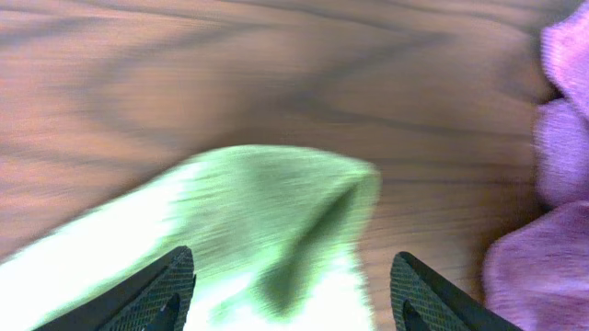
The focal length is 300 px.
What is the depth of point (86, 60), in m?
0.147
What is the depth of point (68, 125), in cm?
14.2
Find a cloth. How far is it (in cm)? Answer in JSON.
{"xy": [264, 206], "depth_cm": 15.1}
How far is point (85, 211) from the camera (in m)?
0.140
